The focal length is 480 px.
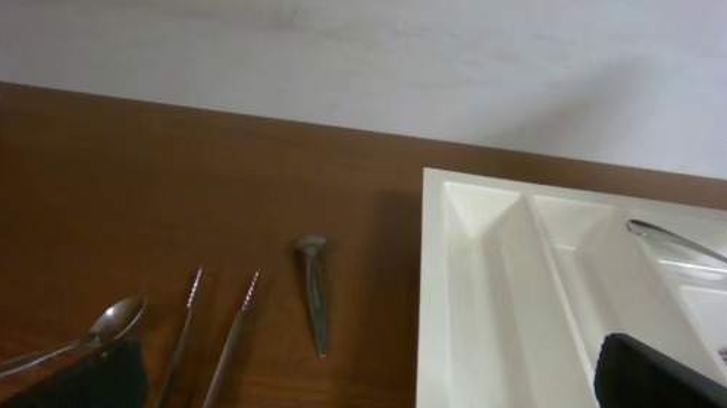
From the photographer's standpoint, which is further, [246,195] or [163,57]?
[163,57]

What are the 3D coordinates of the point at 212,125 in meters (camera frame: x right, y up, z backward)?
(-0.184, 0.096, -0.582)

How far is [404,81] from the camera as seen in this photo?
22.98 inches

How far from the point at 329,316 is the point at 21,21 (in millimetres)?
571

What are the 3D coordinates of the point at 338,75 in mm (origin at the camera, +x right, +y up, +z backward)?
(-31, 159, -588)

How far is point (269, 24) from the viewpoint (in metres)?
0.565

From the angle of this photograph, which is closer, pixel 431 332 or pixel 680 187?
pixel 431 332

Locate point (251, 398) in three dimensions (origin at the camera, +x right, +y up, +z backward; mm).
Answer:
(-63, -110, -272)

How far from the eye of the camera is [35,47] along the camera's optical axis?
61.0 cm

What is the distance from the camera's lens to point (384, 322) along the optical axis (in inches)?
13.09

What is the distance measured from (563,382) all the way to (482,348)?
0.062 m

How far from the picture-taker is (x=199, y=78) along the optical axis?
0.608m

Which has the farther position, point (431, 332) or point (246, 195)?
point (246, 195)

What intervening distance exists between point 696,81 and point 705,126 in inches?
2.49

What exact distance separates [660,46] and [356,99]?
360 millimetres

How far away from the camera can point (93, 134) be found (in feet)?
1.754

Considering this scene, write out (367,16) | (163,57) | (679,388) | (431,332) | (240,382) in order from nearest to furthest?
(679,388) < (431,332) < (240,382) < (367,16) < (163,57)

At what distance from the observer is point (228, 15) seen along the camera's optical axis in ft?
1.852

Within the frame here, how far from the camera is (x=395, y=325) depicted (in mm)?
331

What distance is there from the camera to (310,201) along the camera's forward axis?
45.8 centimetres

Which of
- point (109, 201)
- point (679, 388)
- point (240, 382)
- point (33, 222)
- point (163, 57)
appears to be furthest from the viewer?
point (163, 57)

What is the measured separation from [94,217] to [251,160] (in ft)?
0.544

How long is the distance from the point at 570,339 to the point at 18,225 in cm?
41.6
